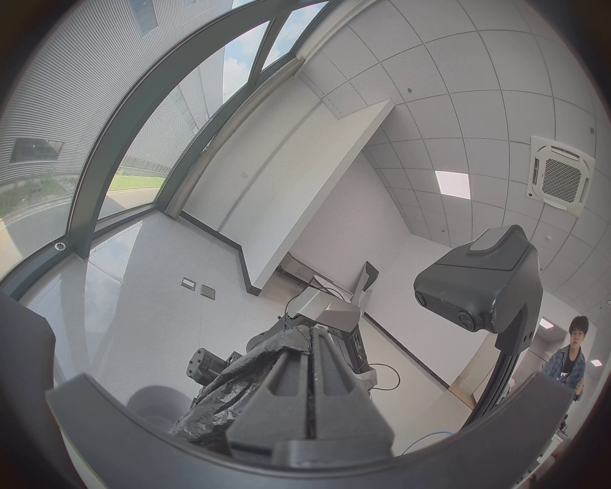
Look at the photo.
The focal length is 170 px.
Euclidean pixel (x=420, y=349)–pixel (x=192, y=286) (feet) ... 14.3
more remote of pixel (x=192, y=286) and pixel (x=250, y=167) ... pixel (x=250, y=167)
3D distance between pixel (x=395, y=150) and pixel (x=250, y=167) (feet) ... 8.0
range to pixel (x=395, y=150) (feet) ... 7.8
